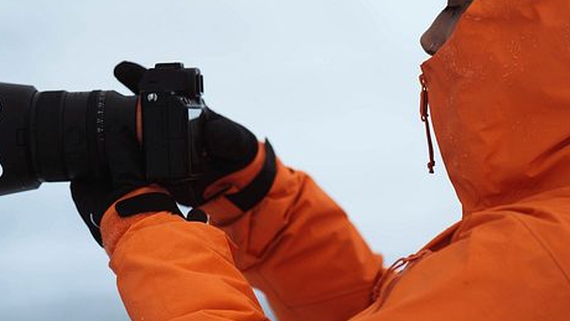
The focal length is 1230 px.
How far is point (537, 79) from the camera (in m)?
0.931
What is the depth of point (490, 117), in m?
0.958
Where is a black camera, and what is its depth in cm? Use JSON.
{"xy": [87, 124], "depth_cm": 114.3}
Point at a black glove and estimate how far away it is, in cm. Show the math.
Location: (217, 144)
Endpoints: (127, 62), (229, 172)
Span in pixels = √((229 − 127)² + (172 − 62)²) = 150 px
Real span ≈ 15.2 cm
Distance = focal length × real span ÷ span in pixels = 1230 × 15.2 ÷ 150 = 124.6 cm
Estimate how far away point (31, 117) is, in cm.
114.8
